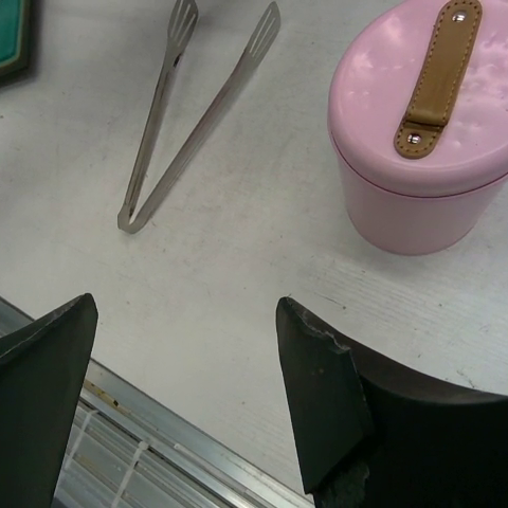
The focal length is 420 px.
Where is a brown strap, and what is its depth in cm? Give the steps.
Position in the image: (452, 41)
Edges: (421, 71), (459, 85)
Apparent span = √((459 − 421)² + (85 − 71)²) = 40 px
True span ≈ 1.8 cm
Distance from the camera = focal length × true span ÷ apparent span = 420 × 1.8 ÷ 40 = 18.9 cm
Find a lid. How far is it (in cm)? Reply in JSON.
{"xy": [490, 137], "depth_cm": 18.6}
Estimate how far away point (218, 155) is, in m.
0.429
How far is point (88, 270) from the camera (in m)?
0.461
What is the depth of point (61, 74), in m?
0.543
